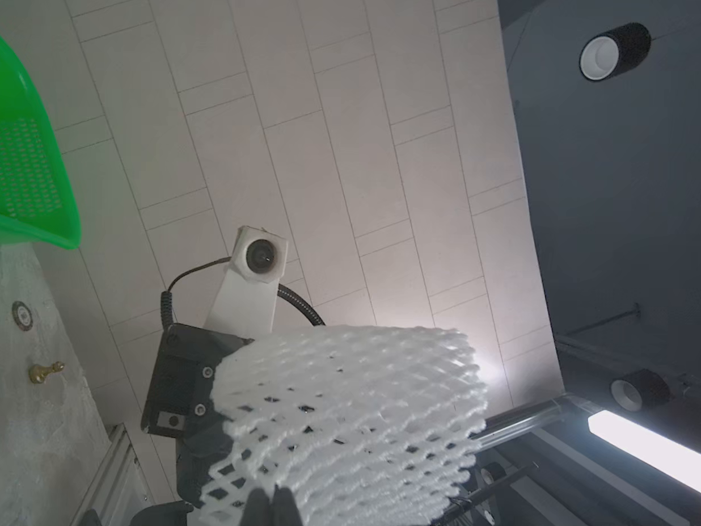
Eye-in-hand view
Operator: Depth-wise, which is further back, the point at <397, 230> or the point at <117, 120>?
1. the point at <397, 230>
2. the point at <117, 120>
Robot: 1
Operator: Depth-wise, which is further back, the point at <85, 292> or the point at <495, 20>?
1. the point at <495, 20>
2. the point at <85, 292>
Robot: 1
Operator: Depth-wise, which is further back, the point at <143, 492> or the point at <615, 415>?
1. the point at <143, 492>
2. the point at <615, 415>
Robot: 2
